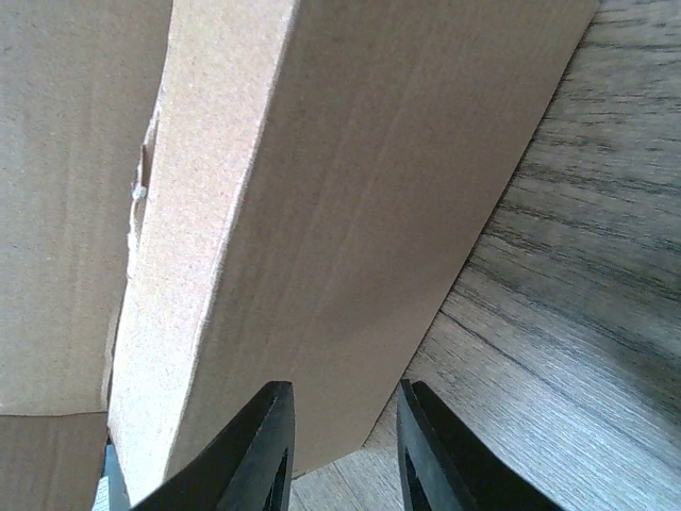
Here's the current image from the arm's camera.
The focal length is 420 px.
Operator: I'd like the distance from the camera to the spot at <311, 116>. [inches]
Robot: 2.8 inches
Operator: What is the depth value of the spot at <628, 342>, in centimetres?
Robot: 10.2 centimetres
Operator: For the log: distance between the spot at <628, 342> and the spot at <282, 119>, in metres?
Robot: 0.098 metres
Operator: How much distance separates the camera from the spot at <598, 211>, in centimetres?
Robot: 10.9 centimetres
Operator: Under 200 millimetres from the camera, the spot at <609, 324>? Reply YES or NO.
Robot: YES
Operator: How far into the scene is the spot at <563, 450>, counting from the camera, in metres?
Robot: 0.113 metres
